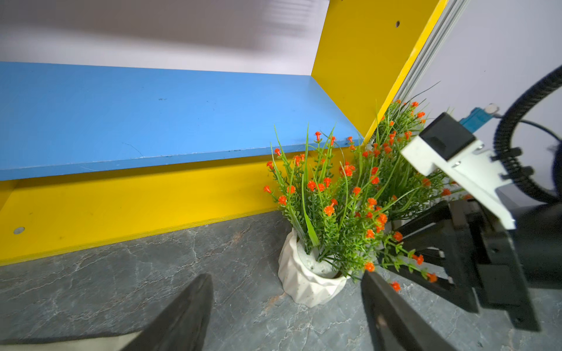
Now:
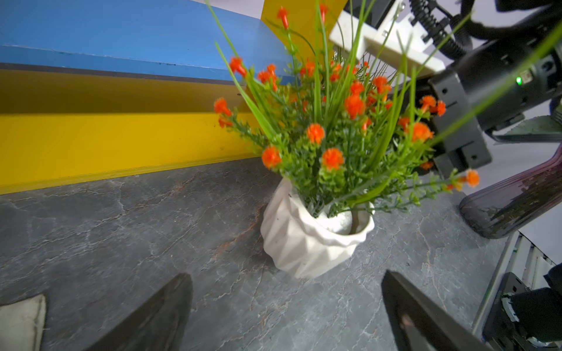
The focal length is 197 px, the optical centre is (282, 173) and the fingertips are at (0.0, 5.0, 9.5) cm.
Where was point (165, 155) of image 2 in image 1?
[227, 207]
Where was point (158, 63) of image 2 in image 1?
[228, 151]
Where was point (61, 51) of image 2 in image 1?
[166, 156]
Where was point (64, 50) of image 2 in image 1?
[168, 154]
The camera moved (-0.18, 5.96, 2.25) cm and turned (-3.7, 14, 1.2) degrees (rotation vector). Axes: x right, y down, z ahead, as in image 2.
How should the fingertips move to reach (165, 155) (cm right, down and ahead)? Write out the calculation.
Same point in image 1: (227, 207)
Lens distortion: small, but non-square pixels can throw off triangulation
Depth by eye ≈ 28.1 cm
Right of the camera ≈ -16.8 cm
Down from the camera ≈ -2.4 cm
Offset = (right, down, depth) - fingertips = (-16.8, -2.4, 28.1) - (0.0, 5.0, 9.5) = (-16.8, -7.4, 18.6) cm
Between the fingers? no
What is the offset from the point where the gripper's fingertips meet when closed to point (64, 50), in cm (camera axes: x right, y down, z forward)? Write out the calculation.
Same point in image 1: (168, 154)
Lens distortion: small
With the camera's turn undone = (168, 154) rotated by (3.7, -14, -1.2) degrees = (89, 139)
Disparity in y = 139 - 50 = 89 px
Pixels from centre = 139 - 173 = -34 px
Depth = (focal length * move down - pixels from centre * move ahead) / disparity = (197 * 5.96 - (-34) * 2.25) / 89 = (1174.12 - (-76.5)) / 89 = 1250.62 / 89 = 14.1 cm
Right of the camera ≈ -15.7 cm
Down from the camera ≈ -8.3 cm
Offset = (right, down, depth) - fingertips = (-15.7, -8.3, 14.1) - (0.0, 5.0, 9.5) = (-15.7, -13.3, 4.6) cm
Between the fingers? no
